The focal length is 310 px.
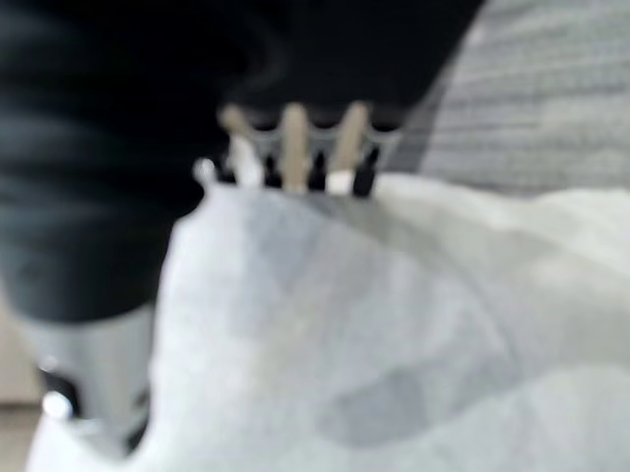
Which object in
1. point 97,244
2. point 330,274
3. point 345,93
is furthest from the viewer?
point 330,274

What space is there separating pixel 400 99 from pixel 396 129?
0.021 m

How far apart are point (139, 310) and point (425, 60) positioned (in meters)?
0.085

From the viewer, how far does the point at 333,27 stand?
0.206ft

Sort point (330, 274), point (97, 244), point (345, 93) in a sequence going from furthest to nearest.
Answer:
1. point (330, 274)
2. point (345, 93)
3. point (97, 244)

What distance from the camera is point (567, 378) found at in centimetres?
10.3

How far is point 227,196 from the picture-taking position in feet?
0.402

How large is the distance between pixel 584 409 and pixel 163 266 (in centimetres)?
13.1

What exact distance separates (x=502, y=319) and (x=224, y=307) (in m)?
0.099

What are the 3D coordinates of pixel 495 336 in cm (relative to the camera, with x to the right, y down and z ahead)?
(6.8, 3.0, 10.9)

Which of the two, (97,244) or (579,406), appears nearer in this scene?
(97,244)

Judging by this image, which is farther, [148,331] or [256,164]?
[256,164]

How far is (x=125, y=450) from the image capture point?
81 millimetres

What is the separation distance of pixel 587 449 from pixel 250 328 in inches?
4.31

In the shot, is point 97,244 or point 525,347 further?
point 525,347

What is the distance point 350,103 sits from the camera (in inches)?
3.42

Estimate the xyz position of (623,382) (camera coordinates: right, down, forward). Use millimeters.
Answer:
(104, 42, 98)

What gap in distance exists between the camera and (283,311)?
4.35 inches

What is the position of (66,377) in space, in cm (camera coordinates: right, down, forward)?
(-4.8, 2.6, 6.3)

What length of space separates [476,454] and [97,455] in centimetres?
10.5

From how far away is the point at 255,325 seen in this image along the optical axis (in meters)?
0.108

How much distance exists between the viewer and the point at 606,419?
0.094 meters

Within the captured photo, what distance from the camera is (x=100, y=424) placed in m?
0.073
